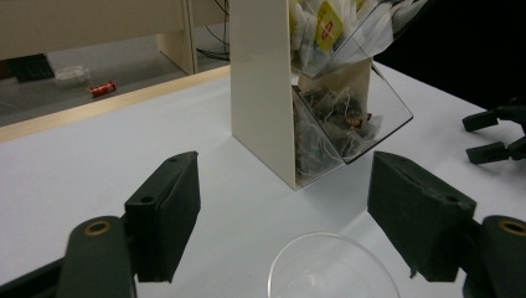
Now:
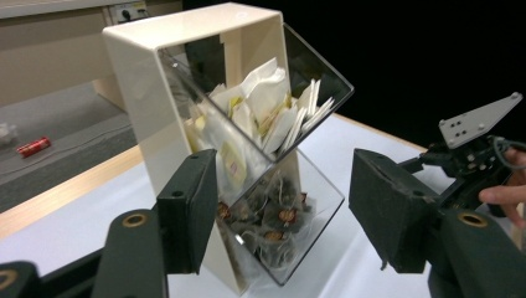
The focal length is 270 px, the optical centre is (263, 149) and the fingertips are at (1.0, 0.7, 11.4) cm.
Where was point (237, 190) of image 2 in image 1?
[325, 55]
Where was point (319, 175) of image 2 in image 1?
[390, 93]
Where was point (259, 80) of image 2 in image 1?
out of view
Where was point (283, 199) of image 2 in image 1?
[348, 113]
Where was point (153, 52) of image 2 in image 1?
out of view
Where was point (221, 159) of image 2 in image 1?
[316, 21]
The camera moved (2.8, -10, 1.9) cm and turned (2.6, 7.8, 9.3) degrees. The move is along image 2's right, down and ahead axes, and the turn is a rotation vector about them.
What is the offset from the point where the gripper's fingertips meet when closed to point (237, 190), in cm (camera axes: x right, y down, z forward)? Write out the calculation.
Same point in image 1: (325, 55)
Lens distortion: small
With the camera's turn undone = (325, 55) rotated by (-2.6, -7.8, -9.3) degrees = (272, 64)
Disparity in y = 64 - 190 = -126 px
Pixels from centre = 64 - 149 = -85 px
Depth = (focal length * move down - pixels from centre * move ahead) / disparity = (270 * (-10) - (-85) * 1.9) / (-126) = (-2700 - (-161.5)) / (-126) = -2538.5 / (-126) = 20.1 cm
Right of the camera = (x - centre x) * depth / focal length = (237 - 263) * 20.1 / 270 = -1.9 cm
Down from the camera = (y - centre y) * depth / focal length = (190 - 149) * 20.1 / 270 = 3.1 cm
From the fingertips = (right, down, depth) - fingertips = (-1.9, 3.1, 20.1) - (1.0, 0.7, 11.4) = (-2.9, 2.4, 8.7) cm
Between the fingers? no
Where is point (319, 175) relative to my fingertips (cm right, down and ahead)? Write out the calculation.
Same point in image 1: (390, 93)
Lens distortion: small
With the camera's turn undone = (390, 93) rotated by (-2.6, -7.8, -9.3) degrees = (338, 92)
Disparity in y = 92 - 175 = -83 px
Pixels from centre = 92 - 149 = -57 px
Depth = (focal length * move down - pixels from centre * move ahead) / disparity = (270 * (-10) - (-57) * 1.9) / (-83) = (-2700 - (-108.3)) / (-83) = -2591.7 / (-83) = 31.2 cm
Right of the camera = (x - centre x) * depth / focal length = (319 - 263) * 31.2 / 270 = 6.5 cm
Down from the camera = (y - centre y) * depth / focal length = (175 - 149) * 31.2 / 270 = 3.0 cm
From the fingertips = (right, down, depth) - fingertips = (6.5, 3.0, 31.2) - (1.0, 0.7, 11.4) = (5.5, 2.3, 19.8) cm
Between the fingers? no
